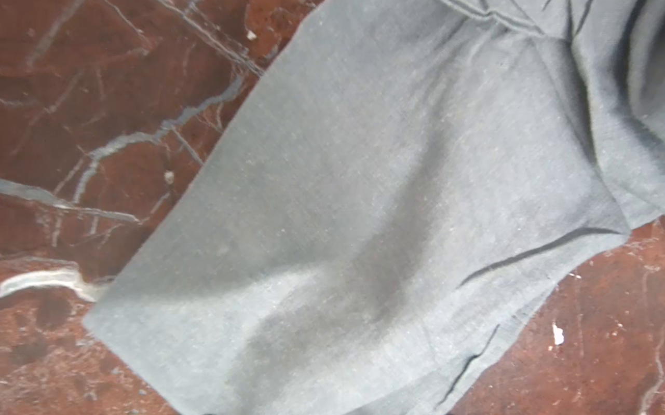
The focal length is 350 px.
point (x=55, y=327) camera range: 14.4 cm
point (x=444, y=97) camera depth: 13.2 cm
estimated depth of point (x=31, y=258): 13.8 cm
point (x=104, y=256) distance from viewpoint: 14.1 cm
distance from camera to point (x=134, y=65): 13.0 cm
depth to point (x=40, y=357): 14.6 cm
